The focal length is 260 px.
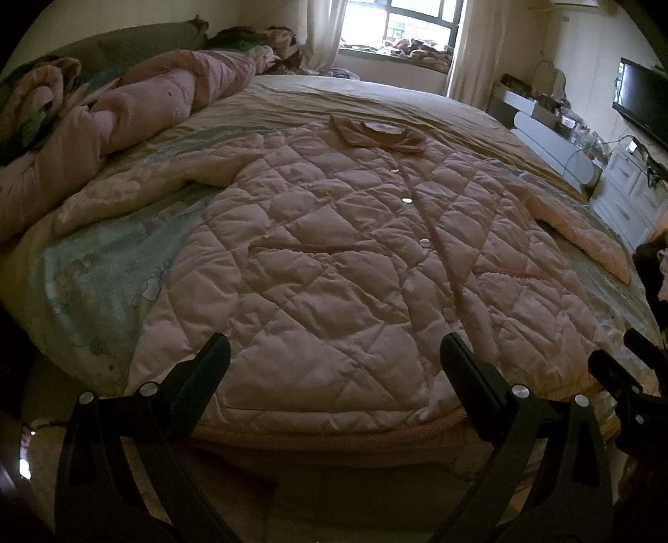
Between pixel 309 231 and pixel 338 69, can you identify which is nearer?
pixel 309 231

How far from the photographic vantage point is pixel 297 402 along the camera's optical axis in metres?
0.142

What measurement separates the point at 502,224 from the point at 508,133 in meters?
1.052

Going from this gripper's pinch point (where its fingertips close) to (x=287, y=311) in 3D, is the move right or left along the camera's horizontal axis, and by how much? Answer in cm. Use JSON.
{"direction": "left", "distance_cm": 3.4}

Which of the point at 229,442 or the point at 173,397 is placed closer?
the point at 173,397

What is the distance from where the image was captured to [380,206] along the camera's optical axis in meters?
0.326

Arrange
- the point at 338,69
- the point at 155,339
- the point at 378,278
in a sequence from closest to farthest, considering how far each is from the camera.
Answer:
1. the point at 155,339
2. the point at 378,278
3. the point at 338,69

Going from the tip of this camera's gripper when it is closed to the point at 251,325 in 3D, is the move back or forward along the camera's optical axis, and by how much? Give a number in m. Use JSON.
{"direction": "forward", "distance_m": 0.049}

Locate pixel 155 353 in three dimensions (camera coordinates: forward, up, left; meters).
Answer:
(0.153, -0.066, 0.134)

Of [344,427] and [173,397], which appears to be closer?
[173,397]

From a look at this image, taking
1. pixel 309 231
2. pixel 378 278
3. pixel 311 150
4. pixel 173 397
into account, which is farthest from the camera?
pixel 311 150

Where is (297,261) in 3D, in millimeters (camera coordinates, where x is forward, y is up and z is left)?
(231, 5, 33)

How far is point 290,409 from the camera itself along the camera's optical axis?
13.8 centimetres

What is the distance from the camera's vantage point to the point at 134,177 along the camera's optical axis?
1.196 feet

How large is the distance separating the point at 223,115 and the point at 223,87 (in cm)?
31.8

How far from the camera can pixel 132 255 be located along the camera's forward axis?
25.9 cm

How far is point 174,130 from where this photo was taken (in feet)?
2.018

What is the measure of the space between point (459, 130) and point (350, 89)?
0.646 metres

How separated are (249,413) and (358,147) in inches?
18.74

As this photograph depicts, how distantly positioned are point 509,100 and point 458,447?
2814mm

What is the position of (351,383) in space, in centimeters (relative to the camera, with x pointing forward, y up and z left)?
(15.3, -7.5, -1.2)

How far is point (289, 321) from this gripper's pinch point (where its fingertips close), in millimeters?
64

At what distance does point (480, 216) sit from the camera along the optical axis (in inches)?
13.26

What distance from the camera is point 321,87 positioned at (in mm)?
1052

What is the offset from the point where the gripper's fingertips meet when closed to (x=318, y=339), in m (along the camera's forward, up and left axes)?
(0.046, -0.017, 0.010)

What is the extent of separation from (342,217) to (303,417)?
0.733 ft

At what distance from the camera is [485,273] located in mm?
252
